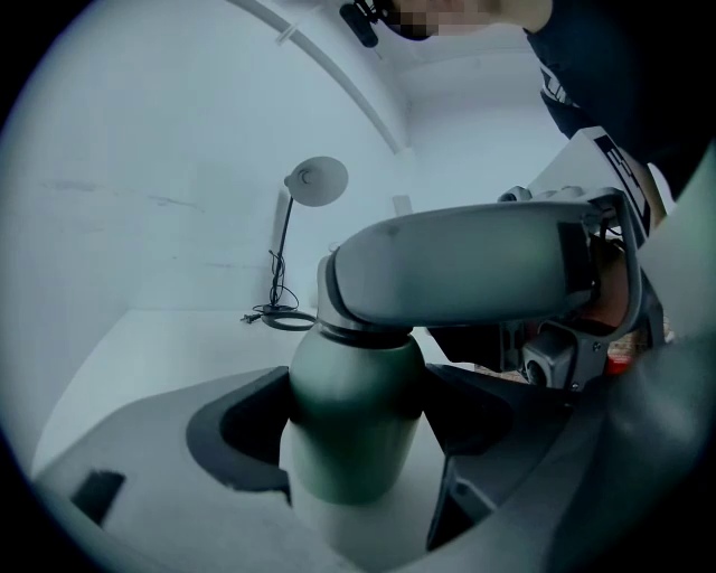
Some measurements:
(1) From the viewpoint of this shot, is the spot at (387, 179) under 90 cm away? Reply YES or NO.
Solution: NO
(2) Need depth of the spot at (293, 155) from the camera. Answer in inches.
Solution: The camera is 22.0 in from the spot at (293, 155).
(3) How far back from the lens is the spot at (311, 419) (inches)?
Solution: I'd estimate 3.2 in.
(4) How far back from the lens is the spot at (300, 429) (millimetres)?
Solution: Its depth is about 88 mm.
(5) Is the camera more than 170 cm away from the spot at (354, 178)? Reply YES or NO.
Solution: NO
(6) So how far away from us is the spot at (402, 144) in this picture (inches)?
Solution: 52.0 in from the camera.
